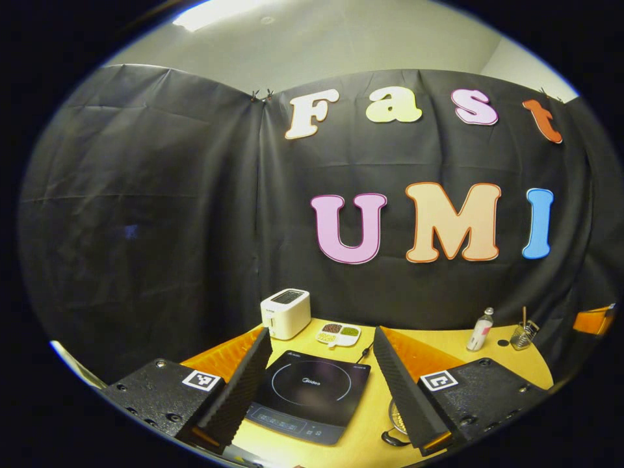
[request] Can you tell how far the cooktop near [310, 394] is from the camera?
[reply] 34.7 cm.
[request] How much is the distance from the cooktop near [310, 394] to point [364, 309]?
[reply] 46.1 cm.
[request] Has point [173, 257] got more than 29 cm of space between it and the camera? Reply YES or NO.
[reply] YES.
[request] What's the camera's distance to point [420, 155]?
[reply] 59.4 cm.
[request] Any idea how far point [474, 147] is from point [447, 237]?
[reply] 38.5 cm.
